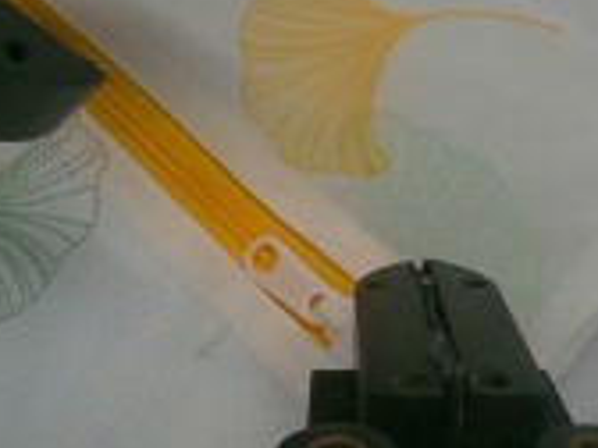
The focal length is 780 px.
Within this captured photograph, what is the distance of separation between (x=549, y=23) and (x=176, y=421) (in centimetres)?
10.1

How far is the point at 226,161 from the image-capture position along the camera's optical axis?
147 mm

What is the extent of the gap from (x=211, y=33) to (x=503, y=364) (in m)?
0.108

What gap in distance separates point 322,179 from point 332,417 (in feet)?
0.228

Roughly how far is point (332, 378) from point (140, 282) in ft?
0.213

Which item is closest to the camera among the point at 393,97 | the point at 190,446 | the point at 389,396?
the point at 389,396

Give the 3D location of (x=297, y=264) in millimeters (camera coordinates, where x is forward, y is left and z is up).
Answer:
(135, 0, -7)

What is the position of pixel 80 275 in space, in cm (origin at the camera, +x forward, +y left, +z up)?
(14.1, 3.9, -0.9)

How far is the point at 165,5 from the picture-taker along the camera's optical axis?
165 millimetres

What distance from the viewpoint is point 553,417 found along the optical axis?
7.1 centimetres

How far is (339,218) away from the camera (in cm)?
13.8

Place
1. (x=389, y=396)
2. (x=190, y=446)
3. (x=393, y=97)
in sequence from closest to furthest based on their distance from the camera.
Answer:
1. (x=389, y=396)
2. (x=190, y=446)
3. (x=393, y=97)

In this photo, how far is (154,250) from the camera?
0.464 feet

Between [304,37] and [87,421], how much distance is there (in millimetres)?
83

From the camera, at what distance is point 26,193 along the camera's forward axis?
0.496ft

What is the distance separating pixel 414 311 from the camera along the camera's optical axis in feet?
0.271

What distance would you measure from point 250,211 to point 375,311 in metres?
0.062

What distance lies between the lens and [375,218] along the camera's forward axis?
0.137 m

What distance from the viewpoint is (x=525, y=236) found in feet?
0.430

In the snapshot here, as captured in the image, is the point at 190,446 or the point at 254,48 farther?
the point at 254,48

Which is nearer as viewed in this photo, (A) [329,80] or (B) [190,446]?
(B) [190,446]

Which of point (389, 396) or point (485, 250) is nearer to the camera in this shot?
point (389, 396)

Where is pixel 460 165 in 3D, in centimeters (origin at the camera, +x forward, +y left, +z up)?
(13.9, -2.9, 1.0)
